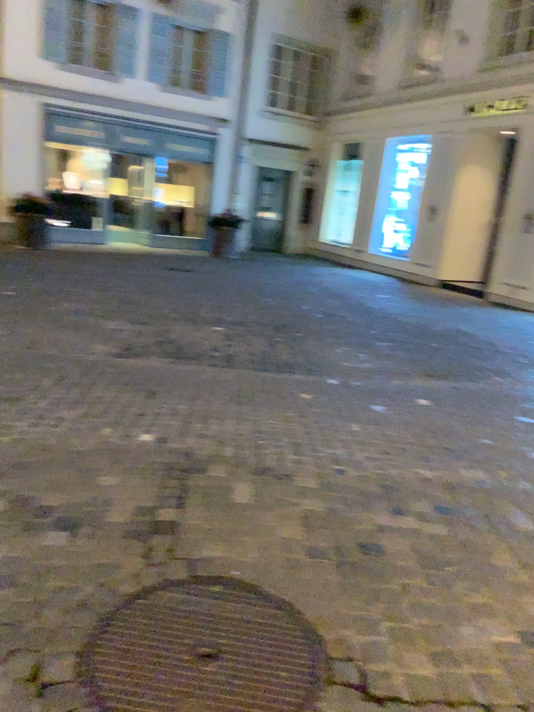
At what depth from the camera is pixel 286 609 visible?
2.00m

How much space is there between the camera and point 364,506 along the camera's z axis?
2699mm

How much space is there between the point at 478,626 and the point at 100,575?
131 cm

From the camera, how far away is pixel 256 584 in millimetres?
2109

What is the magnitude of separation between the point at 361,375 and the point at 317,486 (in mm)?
2125

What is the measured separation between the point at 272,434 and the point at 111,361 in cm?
171

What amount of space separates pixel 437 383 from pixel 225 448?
90.2 inches

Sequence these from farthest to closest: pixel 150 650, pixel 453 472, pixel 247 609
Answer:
1. pixel 453 472
2. pixel 247 609
3. pixel 150 650

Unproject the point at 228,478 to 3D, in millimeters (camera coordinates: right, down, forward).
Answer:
(-182, 626, 2844)

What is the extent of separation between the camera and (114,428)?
3.28 meters

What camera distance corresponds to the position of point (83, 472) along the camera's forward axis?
274cm

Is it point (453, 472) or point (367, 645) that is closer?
point (367, 645)

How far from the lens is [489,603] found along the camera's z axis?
2.13 metres

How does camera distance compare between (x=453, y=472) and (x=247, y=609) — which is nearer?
(x=247, y=609)

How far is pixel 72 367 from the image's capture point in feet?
14.1

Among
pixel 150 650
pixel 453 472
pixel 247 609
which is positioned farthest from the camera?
pixel 453 472

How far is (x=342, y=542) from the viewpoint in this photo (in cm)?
241

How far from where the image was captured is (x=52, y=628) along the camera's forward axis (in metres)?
1.81

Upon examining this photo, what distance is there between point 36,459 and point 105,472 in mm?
350

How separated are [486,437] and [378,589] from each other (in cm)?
190

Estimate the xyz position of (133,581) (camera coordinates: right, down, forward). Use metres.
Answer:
(-0.46, 0.81, 2.07)

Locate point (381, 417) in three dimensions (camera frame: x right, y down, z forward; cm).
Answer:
(75, 45, 388)
